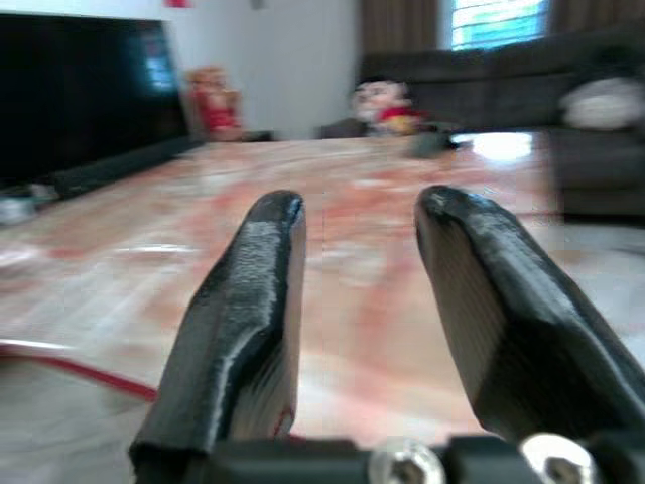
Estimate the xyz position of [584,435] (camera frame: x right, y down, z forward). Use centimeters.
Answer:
(4.0, 3.0, 6.2)

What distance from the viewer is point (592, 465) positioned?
0.179 ft

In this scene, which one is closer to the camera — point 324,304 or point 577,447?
point 577,447

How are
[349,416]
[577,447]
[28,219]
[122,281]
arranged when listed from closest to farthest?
1. [577,447]
2. [349,416]
3. [122,281]
4. [28,219]

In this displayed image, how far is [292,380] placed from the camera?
0.07 meters

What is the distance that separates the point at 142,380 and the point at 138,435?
0.28 meters

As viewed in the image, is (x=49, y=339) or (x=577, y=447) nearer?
(x=577, y=447)

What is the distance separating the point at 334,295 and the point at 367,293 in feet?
0.10

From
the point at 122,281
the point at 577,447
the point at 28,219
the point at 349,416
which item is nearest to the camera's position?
the point at 577,447

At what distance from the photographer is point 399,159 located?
81.9 cm

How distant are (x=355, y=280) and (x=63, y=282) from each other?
1.142 ft

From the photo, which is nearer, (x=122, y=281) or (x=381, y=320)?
(x=381, y=320)

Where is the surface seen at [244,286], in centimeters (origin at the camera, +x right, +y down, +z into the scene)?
(-1.1, 0.7, 6.0)

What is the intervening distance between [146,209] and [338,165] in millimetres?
382

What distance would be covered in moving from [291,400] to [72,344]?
1.231 feet

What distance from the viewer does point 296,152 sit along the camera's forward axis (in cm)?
97.3

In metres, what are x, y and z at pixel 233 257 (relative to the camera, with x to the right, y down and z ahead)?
(-0.014, 0.004, 0.066)

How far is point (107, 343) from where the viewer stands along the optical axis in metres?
0.36

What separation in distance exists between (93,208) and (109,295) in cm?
48.3

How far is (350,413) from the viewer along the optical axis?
25.8 cm

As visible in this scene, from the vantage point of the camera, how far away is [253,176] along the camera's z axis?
845 mm

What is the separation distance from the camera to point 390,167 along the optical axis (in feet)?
2.55

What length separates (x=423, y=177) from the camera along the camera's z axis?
693 mm
